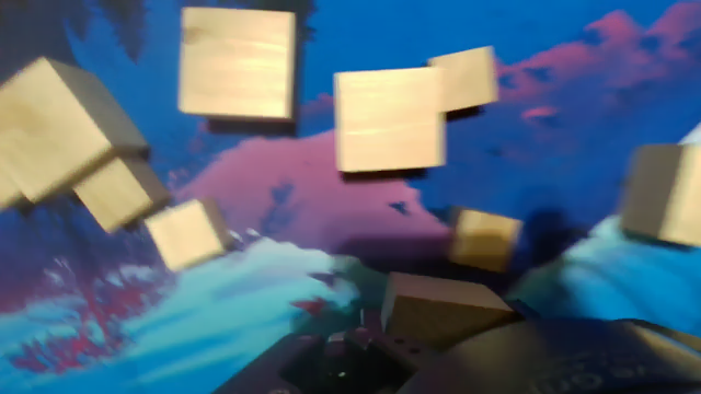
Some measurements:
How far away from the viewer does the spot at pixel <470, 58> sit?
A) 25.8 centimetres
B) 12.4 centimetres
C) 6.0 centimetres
A

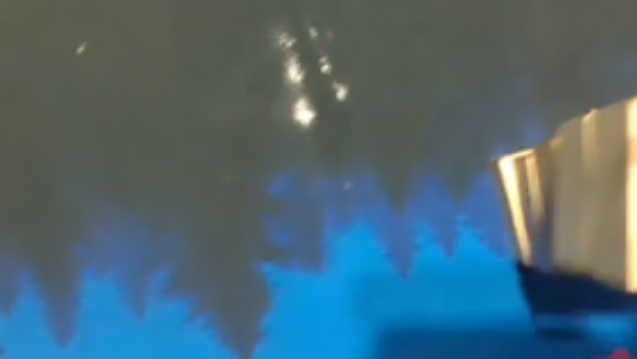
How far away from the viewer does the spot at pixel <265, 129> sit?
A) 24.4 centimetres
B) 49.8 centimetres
B

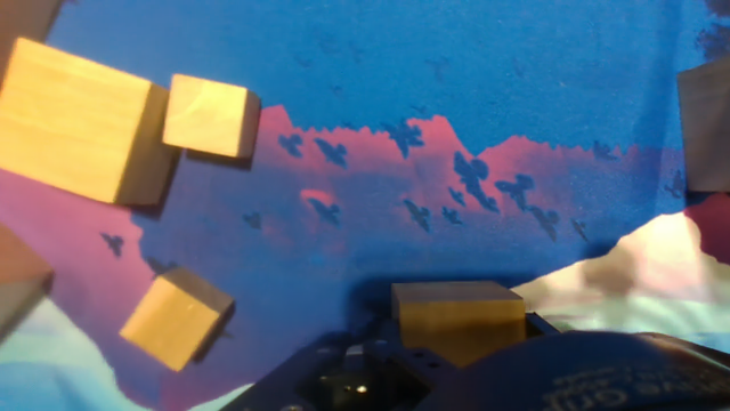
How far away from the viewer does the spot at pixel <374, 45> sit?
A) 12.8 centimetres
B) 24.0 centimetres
B

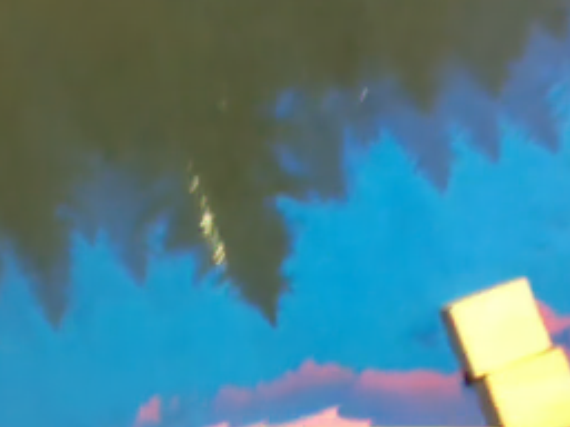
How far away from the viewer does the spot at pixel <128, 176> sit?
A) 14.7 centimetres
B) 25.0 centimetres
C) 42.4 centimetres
C

